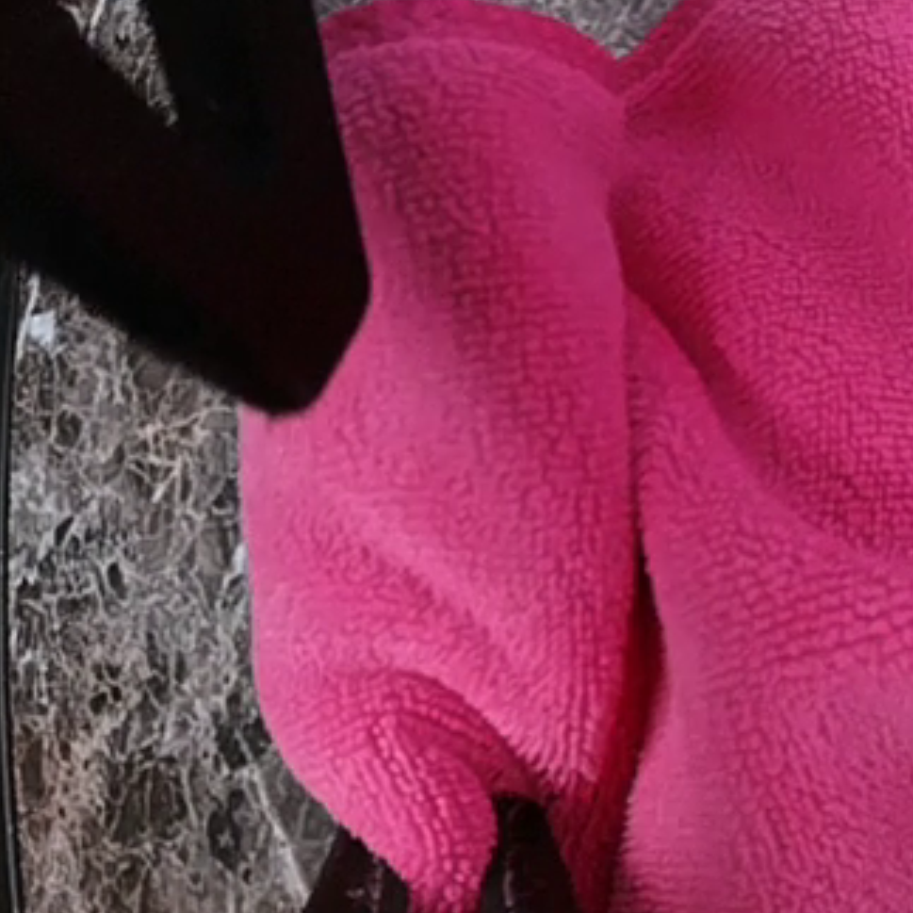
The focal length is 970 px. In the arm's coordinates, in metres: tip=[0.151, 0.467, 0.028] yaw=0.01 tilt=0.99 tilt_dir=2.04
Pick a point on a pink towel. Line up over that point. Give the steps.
Pink towel: at (823, 479)
Spot straight below the gripper: (530, 829)
Gap right in the picture ≈ 0.042 m
Gap up in the picture ≈ 0.034 m
Picture right, in the arm's axes = (cos(yaw), sin(yaw)) = (cos(0.01), sin(0.01)) = (1.000, 0.010)
Picture up, in the arm's axes = (-sin(yaw), cos(yaw)) = (-0.010, 1.000)
Move = gap right * picture right + gap up * picture up = 0.042 * (1.000, 0.010) + 0.034 * (-0.010, 1.000) = (0.042, 0.034) m
Target = tip + move = (0.151, 0.467) + (0.042, 0.034) = (0.193, 0.501) m
Length of the move = sqrt(0.042^2 + 0.034^2) = 0.054 m
Already lined up (within 0.02 m)? 0.054 >= 0.02, so no
